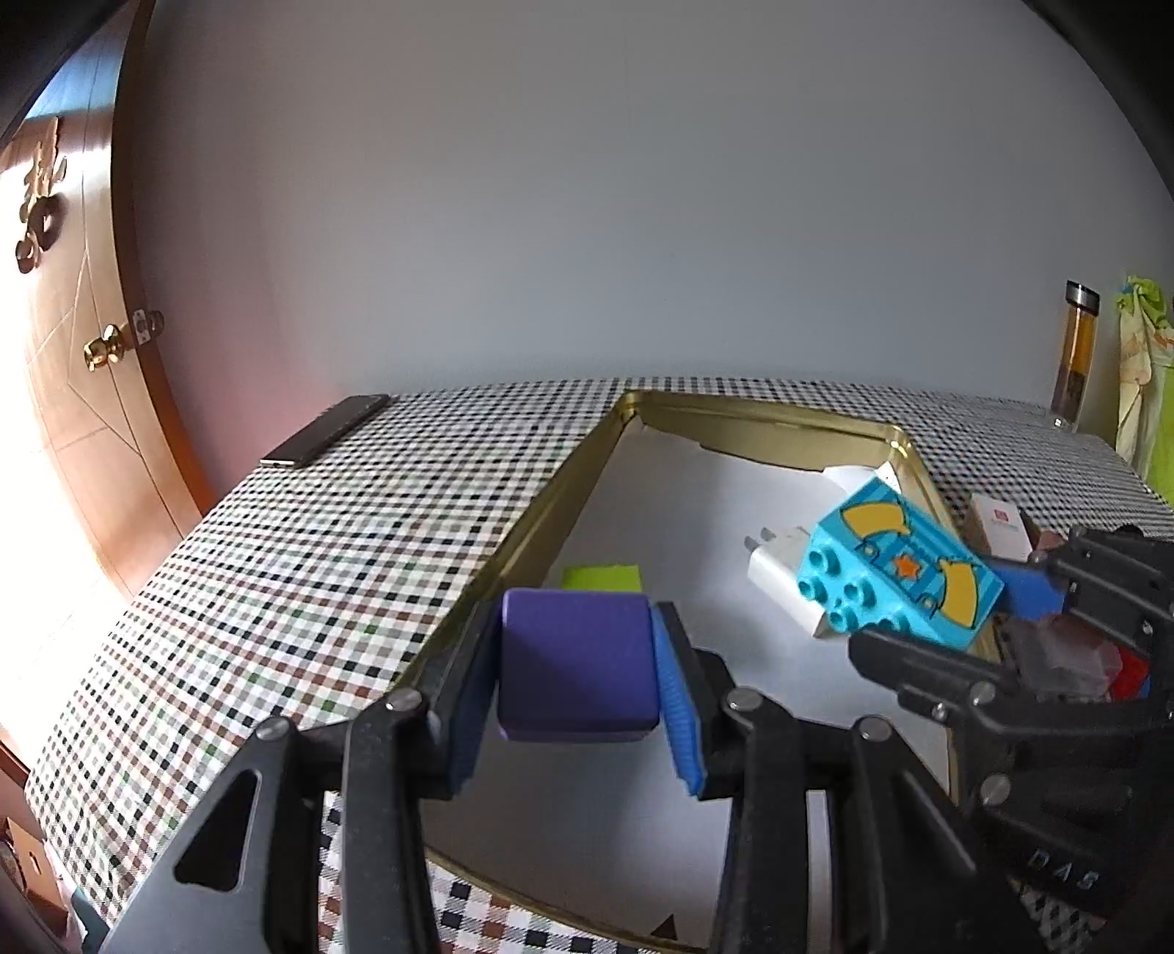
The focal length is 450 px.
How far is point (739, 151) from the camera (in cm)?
32.9
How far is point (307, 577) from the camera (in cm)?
23.7
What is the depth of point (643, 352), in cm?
47.2
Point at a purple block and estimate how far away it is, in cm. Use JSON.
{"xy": [577, 654], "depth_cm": 10.2}
